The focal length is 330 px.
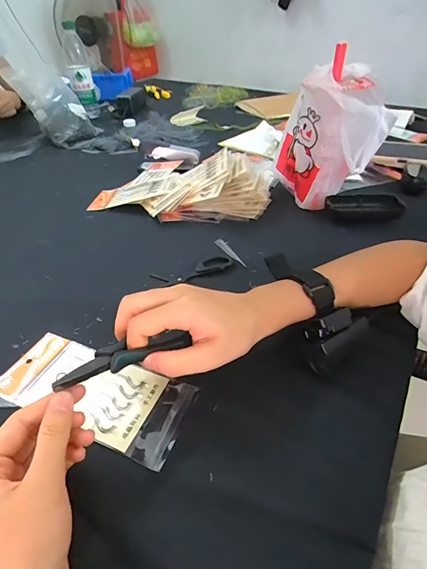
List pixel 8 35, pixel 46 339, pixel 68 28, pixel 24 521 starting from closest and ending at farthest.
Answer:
pixel 24 521 < pixel 46 339 < pixel 68 28 < pixel 8 35

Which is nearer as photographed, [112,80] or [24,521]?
[24,521]

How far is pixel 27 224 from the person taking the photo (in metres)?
0.529

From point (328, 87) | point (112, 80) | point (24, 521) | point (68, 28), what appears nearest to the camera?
point (24, 521)

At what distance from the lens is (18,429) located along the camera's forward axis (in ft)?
0.690

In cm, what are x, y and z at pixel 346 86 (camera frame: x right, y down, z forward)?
(16.6, -24.7, 41.1)

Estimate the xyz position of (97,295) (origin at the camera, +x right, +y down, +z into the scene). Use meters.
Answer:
(-0.137, 0.013, 0.390)

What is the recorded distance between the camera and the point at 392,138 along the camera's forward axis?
80.4cm

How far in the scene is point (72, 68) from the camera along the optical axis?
87.5 centimetres

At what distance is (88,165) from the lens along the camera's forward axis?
0.687 m

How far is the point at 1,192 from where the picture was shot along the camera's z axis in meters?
0.616

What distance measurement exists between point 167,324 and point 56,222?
14.61 inches

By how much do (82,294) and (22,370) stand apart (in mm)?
109

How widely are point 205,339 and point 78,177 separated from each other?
1.738ft

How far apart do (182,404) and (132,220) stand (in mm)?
317

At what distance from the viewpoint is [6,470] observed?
19.7 cm

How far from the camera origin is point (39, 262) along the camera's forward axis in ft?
1.456

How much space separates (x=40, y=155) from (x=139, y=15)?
1.794m

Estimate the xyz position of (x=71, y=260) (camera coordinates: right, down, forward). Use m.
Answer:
(-0.191, -0.032, 0.445)

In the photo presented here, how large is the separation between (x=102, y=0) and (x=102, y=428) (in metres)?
2.051

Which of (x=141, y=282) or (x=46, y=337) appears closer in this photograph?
(x=46, y=337)

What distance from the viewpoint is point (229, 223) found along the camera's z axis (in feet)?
1.671

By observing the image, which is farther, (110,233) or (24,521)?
(110,233)
